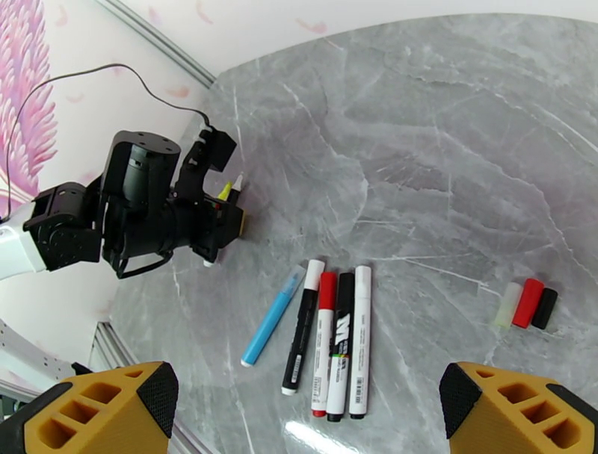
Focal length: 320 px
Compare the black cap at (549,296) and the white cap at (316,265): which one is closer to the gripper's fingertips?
black cap
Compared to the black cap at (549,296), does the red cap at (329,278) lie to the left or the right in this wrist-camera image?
left
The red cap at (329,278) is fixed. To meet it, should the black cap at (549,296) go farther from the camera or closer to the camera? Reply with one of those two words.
farther
